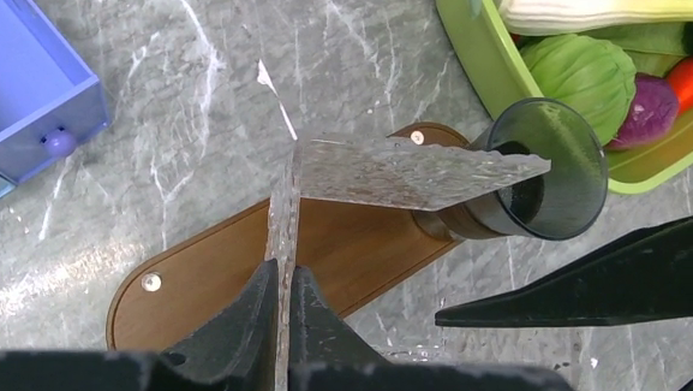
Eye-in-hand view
The lime-green vegetable basket located at (489,54) — how far ahead of the fingertips along the approach axis (cm)? Return JSON. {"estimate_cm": 25.0}
How far must the jaws travel forward to reach the level of the blue compartment box located at (9,84) (cm)? Return JSON. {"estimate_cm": 18.3}
Which direction, left or right, aligns the end effector with the lime-green vegetable basket located at (489,54)? Return JSON. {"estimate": "right"}
What is the lateral distance, with direction, from the gripper tips to the blue compartment box located at (9,84) (cm)? Return JSON. Count right as positive. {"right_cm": -19.6}
